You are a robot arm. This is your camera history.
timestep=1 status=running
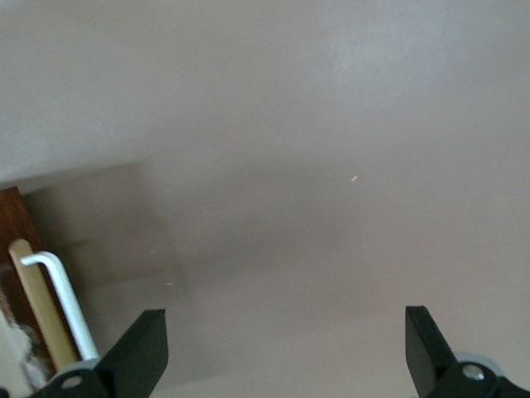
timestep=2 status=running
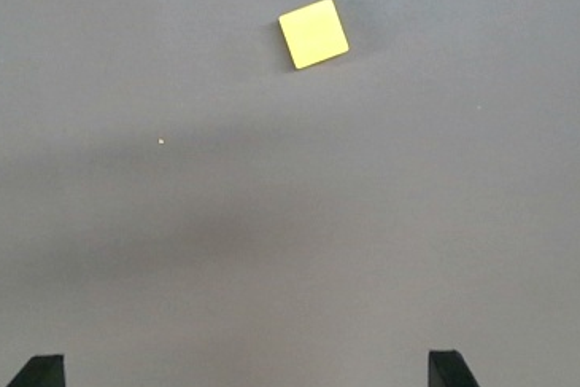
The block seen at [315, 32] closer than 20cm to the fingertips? No.
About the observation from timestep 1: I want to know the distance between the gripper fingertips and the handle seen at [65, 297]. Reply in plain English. My estimate: 40.1cm.
